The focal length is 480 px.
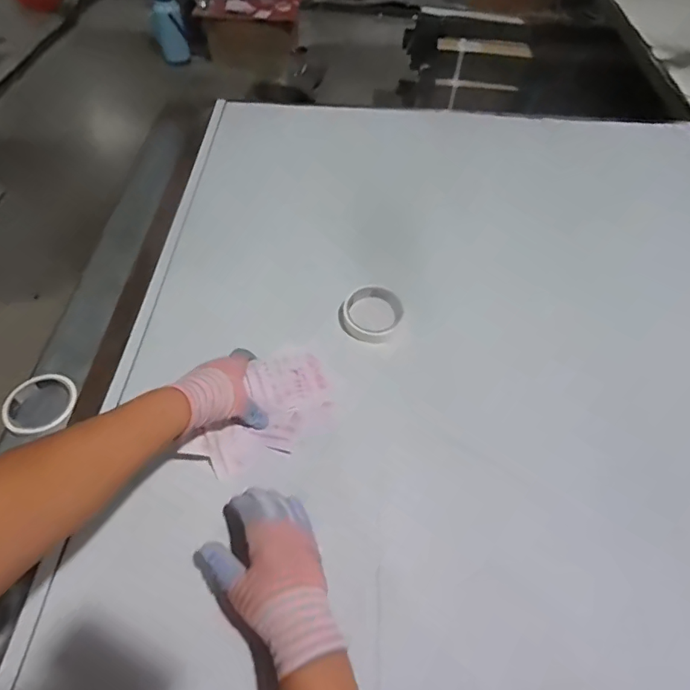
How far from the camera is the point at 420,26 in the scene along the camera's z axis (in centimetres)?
219.9

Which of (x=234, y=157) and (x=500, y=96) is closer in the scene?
(x=234, y=157)

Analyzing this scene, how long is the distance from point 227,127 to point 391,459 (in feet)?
2.340

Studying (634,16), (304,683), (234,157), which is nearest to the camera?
(304,683)

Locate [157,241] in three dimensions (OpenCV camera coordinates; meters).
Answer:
(-0.294, -0.162, 0.746)

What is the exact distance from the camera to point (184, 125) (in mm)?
1006

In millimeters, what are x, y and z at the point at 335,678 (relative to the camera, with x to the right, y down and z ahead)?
(-7, 267, 382)

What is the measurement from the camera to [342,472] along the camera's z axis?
0.625 metres

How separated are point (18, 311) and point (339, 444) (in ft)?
5.497

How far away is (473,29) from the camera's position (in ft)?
6.749

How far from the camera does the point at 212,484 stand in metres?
0.574

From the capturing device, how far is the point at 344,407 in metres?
0.648

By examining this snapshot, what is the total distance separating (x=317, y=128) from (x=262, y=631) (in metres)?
0.880

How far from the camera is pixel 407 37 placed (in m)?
2.289

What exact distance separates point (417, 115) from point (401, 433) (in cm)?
73.3

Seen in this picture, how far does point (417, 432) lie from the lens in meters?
0.634

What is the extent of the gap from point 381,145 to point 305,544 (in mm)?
841

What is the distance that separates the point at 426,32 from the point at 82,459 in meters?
2.461

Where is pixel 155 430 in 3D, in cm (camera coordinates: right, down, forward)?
(-16.9, 7.6, 42.4)

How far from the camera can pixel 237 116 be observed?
95.1 cm

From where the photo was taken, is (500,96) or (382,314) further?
(500,96)

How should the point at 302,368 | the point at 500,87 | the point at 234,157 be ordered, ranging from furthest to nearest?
the point at 500,87 > the point at 234,157 > the point at 302,368

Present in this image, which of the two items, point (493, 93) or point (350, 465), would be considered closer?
point (350, 465)
